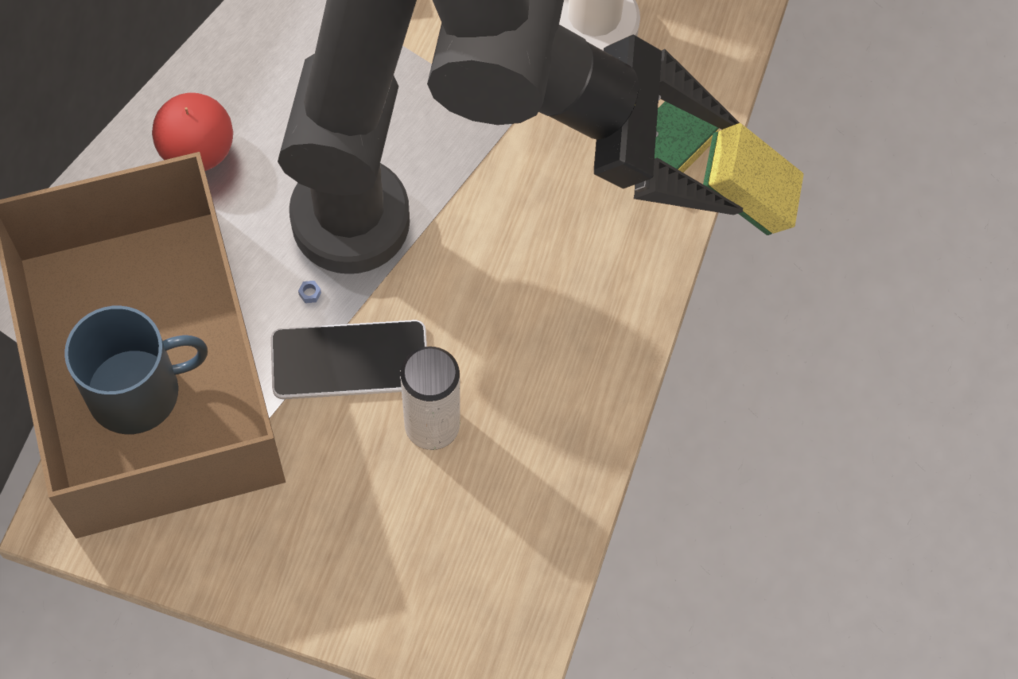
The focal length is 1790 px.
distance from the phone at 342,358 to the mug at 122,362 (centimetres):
21
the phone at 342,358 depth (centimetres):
173
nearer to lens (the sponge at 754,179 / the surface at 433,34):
sponge at 754,179
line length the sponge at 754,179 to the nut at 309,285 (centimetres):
47
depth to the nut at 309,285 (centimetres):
177
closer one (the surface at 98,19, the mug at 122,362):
mug at 122,362
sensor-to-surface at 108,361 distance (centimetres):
173
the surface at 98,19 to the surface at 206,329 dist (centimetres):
81
